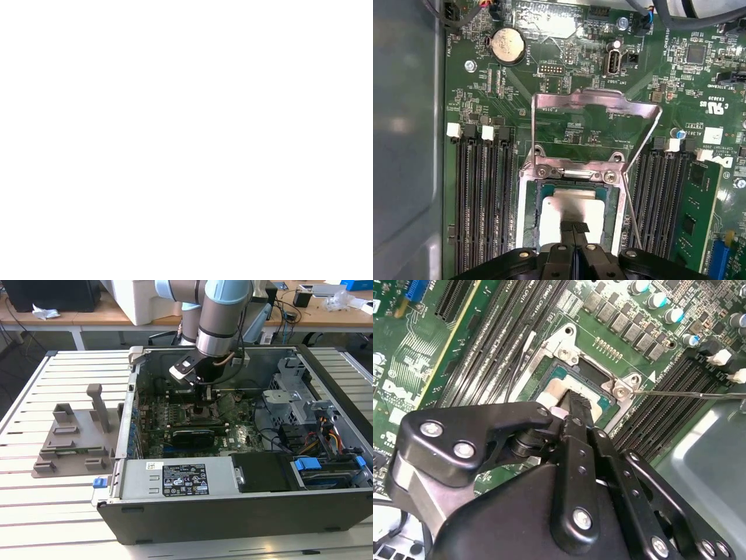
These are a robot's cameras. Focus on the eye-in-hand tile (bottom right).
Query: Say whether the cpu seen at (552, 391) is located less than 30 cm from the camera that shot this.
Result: yes
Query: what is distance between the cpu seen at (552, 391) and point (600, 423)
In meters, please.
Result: ~0.044 m
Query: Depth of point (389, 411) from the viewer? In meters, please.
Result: ~0.164 m
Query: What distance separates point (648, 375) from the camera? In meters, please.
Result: ~0.161 m
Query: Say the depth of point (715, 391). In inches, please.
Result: ~6.5 in
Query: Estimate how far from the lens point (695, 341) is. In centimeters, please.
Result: ~14.6 cm
